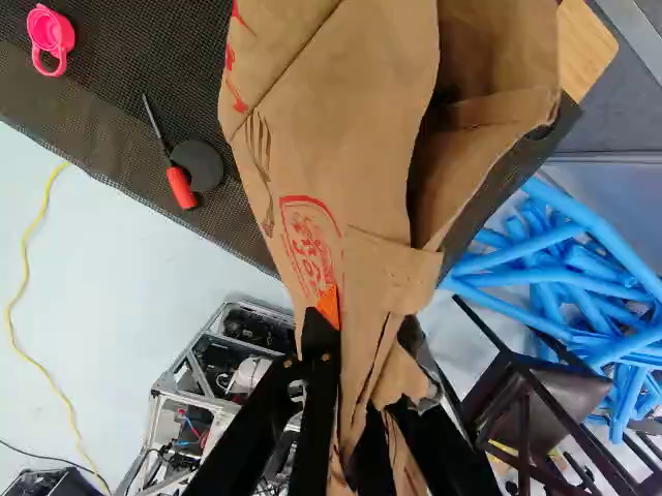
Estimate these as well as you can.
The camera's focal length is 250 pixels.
depth of pixel (98, 293)
In centimetres, please. Number only.
115.8
How far is pixel (598, 80) from where the picture was taken, in centimetres? Number only.
46.4
Range to pixel (573, 133), in centimetres? Number only.
63.9
pixel (63, 242) vs pixel (179, 199), which is further away
pixel (63, 242)
what is distance of pixel (515, 281) to the camera
In centimetres, please. Number only.
101.2
Please verify whether the lens is less than 300 centimeters from pixel (480, 363). Reply YES or NO.
YES
